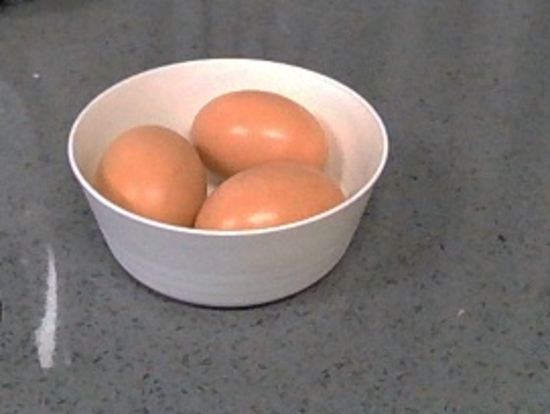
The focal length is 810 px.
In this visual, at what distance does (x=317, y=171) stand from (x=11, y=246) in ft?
0.406

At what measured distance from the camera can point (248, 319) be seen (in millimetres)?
290

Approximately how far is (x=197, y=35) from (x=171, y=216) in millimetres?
214

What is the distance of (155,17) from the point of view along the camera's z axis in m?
0.490

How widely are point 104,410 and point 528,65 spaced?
0.307 meters

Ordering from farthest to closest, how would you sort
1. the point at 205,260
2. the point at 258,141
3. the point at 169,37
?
the point at 169,37 > the point at 258,141 > the point at 205,260

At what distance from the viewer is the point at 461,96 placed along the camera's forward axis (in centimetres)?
41.9

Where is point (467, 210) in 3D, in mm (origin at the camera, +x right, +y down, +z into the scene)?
(80, 1, 343)

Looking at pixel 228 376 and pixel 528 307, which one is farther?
pixel 528 307

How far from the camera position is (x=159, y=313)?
0.291m

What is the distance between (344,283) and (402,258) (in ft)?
0.090

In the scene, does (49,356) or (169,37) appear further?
(169,37)

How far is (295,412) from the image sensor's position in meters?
0.259

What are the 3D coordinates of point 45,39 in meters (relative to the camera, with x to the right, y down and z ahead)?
(-0.134, -0.098, 0.461)

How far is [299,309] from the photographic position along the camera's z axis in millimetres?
294

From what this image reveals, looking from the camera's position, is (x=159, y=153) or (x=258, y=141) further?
(x=258, y=141)

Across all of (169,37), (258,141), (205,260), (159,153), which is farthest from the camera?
(169,37)

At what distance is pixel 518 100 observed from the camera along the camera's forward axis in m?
0.419

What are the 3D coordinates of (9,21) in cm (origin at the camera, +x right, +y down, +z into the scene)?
(-16.2, -11.3, 47.7)

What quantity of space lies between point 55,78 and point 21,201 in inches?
4.29

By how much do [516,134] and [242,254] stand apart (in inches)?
7.36

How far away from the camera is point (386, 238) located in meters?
0.327

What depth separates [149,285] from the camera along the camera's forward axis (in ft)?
0.956
